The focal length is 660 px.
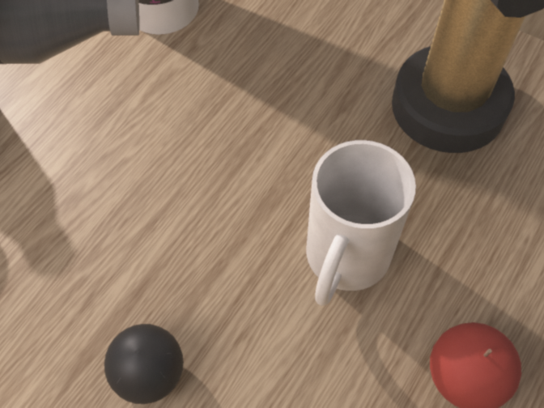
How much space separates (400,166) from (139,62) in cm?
31.0

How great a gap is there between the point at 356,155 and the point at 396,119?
0.143m

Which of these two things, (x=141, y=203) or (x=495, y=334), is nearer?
(x=495, y=334)

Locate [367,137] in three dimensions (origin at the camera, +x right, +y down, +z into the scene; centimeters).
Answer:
(8.7, -6.1, 60.6)

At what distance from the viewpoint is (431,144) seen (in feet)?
1.933

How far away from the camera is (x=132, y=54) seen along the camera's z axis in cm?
65.7

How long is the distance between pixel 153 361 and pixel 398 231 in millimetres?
192

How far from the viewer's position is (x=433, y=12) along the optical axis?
0.680 meters

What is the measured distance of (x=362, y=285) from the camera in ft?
1.727

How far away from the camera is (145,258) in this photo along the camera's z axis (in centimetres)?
54.9

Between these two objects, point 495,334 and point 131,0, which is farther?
point 495,334

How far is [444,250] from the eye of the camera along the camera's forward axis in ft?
1.807

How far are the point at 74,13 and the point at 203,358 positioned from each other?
0.294 meters

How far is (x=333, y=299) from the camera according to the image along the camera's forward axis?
530 millimetres

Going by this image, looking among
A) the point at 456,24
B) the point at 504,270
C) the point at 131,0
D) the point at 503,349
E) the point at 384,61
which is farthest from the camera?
the point at 384,61

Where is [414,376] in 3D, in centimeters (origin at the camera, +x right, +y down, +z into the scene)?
(10.7, 13.0, 50.0)

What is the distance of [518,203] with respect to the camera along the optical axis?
57.1 cm
